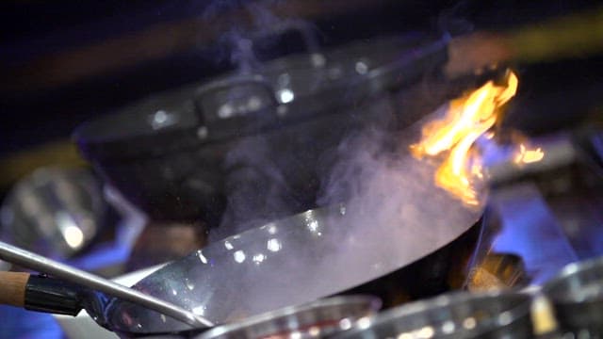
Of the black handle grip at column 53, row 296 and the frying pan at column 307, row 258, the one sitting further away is the frying pan.
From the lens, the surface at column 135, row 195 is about 1.31 metres away.
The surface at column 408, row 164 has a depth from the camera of 1.19 metres.
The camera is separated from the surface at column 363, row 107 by 1.26 metres.
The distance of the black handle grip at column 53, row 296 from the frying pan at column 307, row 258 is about 0.26 metres.
